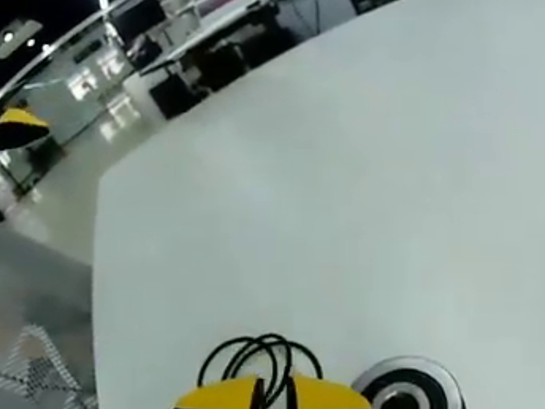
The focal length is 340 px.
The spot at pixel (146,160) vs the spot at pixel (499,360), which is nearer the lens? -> spot at pixel (499,360)
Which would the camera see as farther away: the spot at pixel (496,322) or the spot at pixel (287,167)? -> spot at pixel (287,167)
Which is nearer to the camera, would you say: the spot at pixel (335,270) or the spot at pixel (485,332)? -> spot at pixel (485,332)
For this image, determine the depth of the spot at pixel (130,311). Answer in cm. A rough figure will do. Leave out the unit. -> 22
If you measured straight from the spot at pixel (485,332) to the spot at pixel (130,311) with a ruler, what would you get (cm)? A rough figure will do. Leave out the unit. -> 22
